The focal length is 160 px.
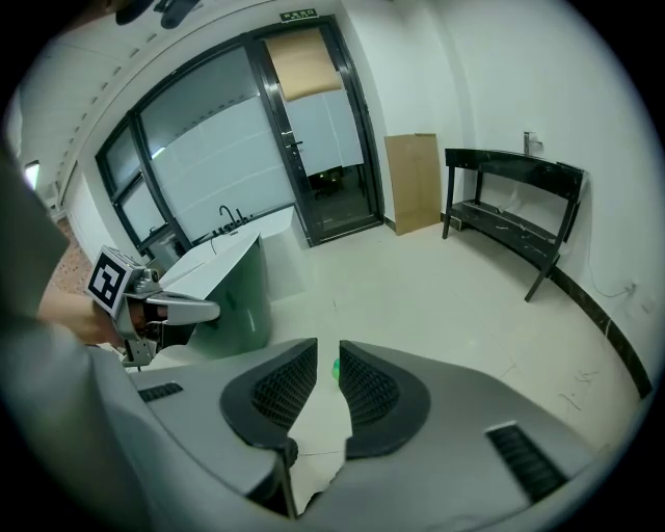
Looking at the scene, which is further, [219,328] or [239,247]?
[239,247]

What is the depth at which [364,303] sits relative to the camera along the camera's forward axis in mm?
1032

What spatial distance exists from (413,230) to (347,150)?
110.9cm

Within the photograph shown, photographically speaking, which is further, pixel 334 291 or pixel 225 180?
pixel 225 180

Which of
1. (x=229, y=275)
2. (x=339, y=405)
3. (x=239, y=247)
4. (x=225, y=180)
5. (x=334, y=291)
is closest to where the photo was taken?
(x=229, y=275)

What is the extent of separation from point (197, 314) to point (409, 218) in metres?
1.787

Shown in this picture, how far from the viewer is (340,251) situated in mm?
1643

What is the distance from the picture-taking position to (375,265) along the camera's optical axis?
1317 mm

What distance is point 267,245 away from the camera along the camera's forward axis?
1.009m

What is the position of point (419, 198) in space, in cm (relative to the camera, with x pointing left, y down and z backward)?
(-94.0, -67.3, -142.0)

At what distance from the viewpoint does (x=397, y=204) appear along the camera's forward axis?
4.663 ft

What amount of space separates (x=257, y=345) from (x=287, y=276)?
0.546 meters

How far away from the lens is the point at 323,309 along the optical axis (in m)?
1.092

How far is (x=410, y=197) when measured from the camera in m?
1.404

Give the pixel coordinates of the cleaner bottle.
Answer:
(337, 369)

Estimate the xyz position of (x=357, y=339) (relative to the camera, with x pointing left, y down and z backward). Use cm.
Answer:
(-16.9, 43.4, -84.0)

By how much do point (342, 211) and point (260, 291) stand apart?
1.430m

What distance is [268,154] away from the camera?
1327 mm
